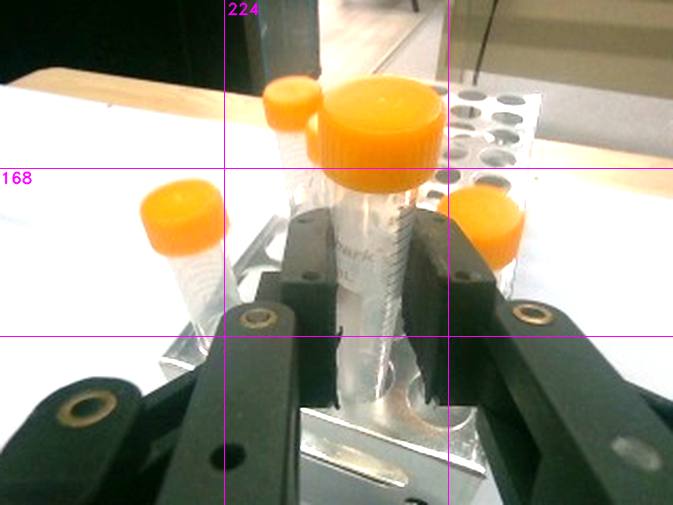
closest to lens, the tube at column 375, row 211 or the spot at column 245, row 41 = The tube at column 375, row 211
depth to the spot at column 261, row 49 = 1513 mm
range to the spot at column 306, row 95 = 157 mm
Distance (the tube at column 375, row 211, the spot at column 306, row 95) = 99 mm
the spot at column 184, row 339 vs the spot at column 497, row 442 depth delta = 74 mm
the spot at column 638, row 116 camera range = 1947 mm
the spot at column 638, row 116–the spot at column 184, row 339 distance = 2328 mm
